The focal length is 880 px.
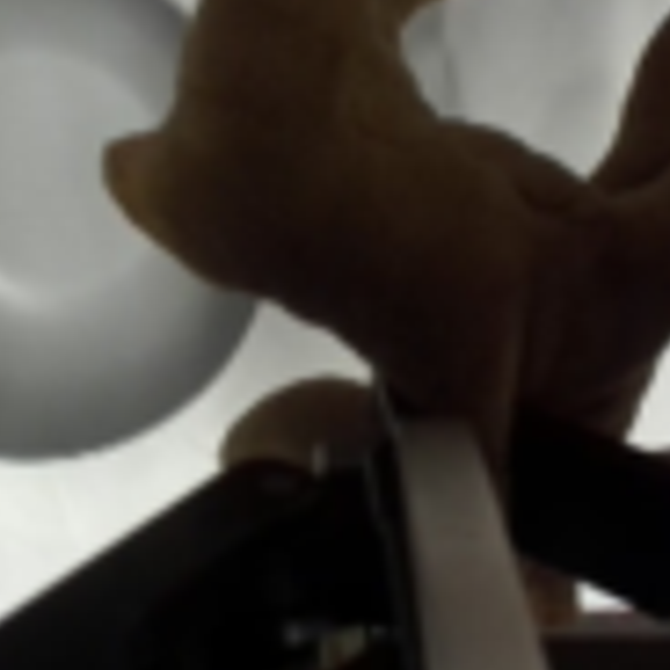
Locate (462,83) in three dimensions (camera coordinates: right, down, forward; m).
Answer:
(0.045, -0.090, 0.314)

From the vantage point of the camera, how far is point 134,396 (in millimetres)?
318

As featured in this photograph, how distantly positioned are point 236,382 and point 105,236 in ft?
0.253

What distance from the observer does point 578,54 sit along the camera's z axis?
31.2 centimetres

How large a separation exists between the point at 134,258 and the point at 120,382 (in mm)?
47

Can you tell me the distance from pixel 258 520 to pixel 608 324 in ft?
0.213

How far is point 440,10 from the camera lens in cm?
30.5

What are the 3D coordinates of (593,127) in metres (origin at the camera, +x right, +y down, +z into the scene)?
(0.092, -0.075, 0.322)

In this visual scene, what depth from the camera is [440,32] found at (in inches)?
12.12

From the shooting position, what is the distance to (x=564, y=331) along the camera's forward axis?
137mm

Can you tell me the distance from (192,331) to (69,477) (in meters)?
0.095

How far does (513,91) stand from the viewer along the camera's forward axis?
0.316 meters

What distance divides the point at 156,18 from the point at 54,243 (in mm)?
95

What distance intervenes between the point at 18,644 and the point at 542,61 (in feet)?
0.923

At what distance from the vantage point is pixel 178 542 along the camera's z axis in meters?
0.098

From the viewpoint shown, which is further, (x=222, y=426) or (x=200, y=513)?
(x=222, y=426)

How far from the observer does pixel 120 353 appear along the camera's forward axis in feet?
1.090

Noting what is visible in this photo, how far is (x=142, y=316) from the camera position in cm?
33.4

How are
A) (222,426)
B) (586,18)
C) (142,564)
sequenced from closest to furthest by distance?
(142,564) → (586,18) → (222,426)

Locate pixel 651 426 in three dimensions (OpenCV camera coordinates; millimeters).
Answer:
(125, 36, 363)

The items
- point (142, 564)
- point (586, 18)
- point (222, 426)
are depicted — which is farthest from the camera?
point (222, 426)

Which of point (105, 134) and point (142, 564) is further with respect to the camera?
point (105, 134)
